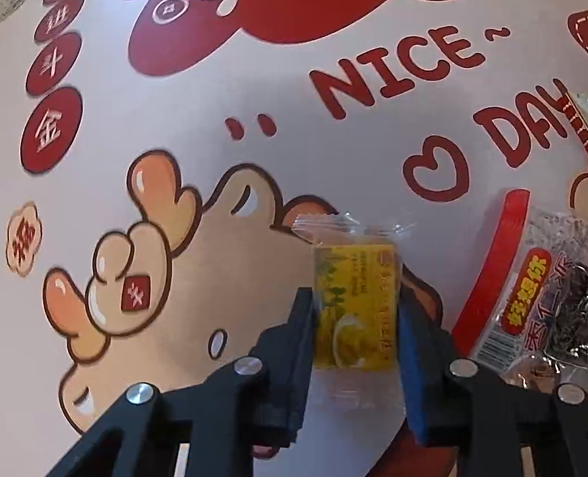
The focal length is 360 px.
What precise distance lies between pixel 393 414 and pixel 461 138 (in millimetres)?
118

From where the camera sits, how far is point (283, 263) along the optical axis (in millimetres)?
136

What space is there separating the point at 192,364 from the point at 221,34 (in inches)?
6.53

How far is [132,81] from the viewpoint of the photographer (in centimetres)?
17.3

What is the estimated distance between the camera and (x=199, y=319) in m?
0.14

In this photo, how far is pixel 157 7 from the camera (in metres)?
0.19

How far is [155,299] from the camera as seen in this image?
139 mm

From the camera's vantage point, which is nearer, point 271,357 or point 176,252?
point 271,357

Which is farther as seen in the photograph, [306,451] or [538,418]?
[306,451]

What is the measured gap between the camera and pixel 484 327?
0.11 m

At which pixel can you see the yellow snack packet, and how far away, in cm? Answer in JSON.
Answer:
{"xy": [354, 311], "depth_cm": 11.0}

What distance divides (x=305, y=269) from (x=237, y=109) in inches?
3.16

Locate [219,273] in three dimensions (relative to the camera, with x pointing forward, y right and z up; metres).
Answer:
(0.138, -0.029, -0.014)

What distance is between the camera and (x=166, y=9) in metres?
0.19

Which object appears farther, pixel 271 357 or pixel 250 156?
pixel 250 156

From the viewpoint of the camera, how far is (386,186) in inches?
5.47

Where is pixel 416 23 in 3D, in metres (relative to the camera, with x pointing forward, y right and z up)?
(0.161, 0.063, 0.117)

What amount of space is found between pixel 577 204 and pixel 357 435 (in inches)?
5.42
